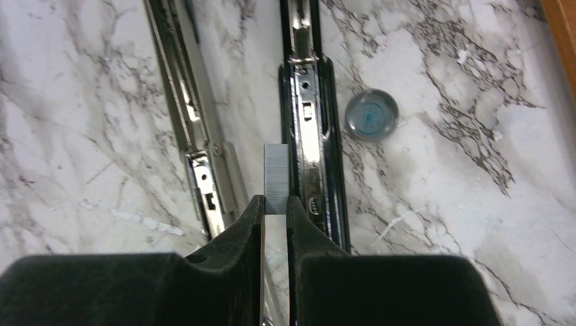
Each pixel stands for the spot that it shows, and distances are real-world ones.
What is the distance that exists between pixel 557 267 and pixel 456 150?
0.094 metres

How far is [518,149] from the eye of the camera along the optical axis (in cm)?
18.3

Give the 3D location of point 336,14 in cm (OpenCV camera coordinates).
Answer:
(3.2, -10.2, 19.8)

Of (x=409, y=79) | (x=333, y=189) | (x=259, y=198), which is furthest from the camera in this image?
(x=409, y=79)

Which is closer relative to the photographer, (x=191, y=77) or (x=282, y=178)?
(x=282, y=178)

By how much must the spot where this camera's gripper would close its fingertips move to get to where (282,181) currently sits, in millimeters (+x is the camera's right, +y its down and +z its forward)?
(2, -11, -7)

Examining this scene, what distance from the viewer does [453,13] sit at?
18.8cm

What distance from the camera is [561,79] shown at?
7.08 inches

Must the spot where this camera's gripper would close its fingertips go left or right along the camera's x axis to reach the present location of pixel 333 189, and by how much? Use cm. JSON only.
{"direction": "right", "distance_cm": 3.0}

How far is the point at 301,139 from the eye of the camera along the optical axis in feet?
0.571

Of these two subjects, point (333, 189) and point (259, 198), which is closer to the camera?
point (259, 198)

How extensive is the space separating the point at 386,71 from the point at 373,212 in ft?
0.307

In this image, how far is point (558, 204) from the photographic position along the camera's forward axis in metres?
0.180

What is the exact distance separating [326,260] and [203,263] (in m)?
0.045

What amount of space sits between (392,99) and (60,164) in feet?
0.823

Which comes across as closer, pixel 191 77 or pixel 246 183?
pixel 191 77

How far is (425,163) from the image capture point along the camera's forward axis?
7.52 inches

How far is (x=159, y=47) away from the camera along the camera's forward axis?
0.187m

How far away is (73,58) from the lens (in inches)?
8.92

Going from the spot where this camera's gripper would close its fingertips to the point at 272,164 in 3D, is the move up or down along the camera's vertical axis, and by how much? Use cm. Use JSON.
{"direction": "up", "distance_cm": 1.9}

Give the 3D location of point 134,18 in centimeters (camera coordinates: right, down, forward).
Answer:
(-11.7, -11.0, 21.9)

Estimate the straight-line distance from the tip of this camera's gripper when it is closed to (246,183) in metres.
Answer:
0.064

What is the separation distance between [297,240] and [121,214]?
0.187 m

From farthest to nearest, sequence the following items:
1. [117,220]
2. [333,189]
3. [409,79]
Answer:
[117,220] → [409,79] → [333,189]

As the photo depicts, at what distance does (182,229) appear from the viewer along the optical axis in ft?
0.705

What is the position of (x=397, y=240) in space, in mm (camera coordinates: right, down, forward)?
(71, 50, 194)

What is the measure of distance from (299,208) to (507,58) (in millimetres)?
171
